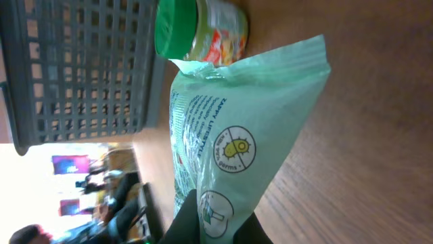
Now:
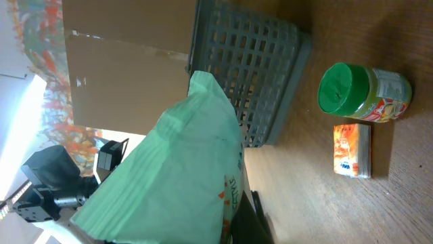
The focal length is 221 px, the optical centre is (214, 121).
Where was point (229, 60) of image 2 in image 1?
[67, 19]
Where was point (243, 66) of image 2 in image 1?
[90, 28]
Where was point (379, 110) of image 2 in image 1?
[217, 45]
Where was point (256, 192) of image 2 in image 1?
[146, 185]
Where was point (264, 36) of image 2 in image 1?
out of view
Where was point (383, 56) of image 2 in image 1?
out of view
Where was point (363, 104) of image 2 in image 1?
[196, 37]
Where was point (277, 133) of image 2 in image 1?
[155, 112]
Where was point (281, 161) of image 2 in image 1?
[163, 142]
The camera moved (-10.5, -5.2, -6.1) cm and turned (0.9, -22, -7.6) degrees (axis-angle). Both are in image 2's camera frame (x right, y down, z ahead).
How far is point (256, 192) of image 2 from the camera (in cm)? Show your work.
Same point in image 1: (146, 185)
Lens distortion: small
Corrected for the turn = (146, 185) rotated by (-0.9, 22, 7.6) degrees = (225, 182)
Disparity in x = 225 − 256 = -31 px
Pixels from centre = 225 − 214 = 11 px
Depth = (focal length × move right − pixels from centre × move ahead) / disparity = (221 × (-10.5) − 11 × (-6.1)) / (-31) = (-2320.5 − (-67.1)) / (-31) = -2253.4 / (-31) = 72.7 cm
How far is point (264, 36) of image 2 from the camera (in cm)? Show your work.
Same point in image 1: out of view, so can't triangulate
Depth ≈ 48.7 cm
